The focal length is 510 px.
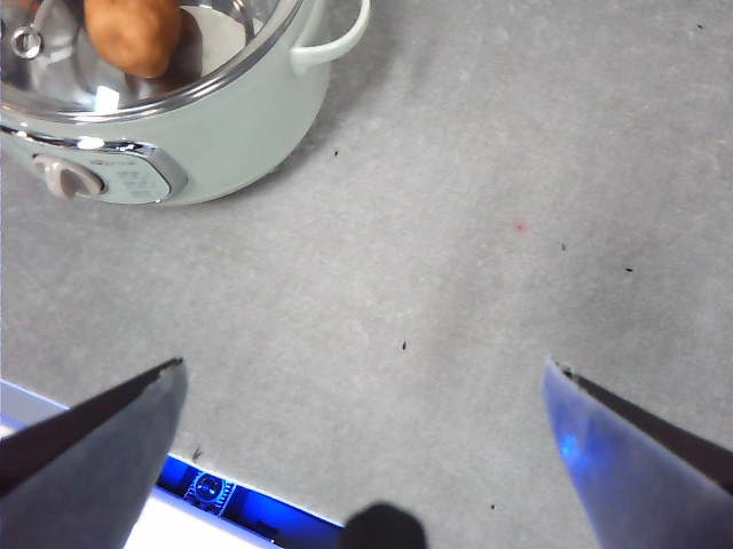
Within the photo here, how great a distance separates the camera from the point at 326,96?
0.438m

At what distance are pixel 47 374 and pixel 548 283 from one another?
377 millimetres

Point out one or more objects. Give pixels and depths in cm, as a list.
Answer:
- orange-brown potato (131, 32): 32.1 cm
- pot (217, 126): 30.8 cm
- blue-lit strip (246, 506): 5.3 cm

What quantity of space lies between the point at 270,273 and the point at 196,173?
9.6 centimetres

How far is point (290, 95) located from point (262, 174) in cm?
7.0

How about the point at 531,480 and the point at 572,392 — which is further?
the point at 531,480

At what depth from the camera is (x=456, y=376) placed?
0.384 meters

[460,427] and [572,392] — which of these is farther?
[460,427]

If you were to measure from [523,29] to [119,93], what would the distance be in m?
0.339

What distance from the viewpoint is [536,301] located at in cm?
40.0

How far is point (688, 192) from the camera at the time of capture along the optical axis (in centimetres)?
42.8

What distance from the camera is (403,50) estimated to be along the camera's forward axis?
1.483 feet

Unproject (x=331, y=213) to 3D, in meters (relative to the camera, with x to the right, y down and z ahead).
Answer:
(-0.035, -0.048, 0.412)

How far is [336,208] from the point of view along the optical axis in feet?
1.356

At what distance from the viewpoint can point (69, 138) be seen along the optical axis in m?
0.286

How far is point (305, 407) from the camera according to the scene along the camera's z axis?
37.4cm

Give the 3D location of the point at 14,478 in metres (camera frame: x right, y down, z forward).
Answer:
(-0.043, 0.025, 0.062)

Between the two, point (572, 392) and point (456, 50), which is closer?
point (572, 392)
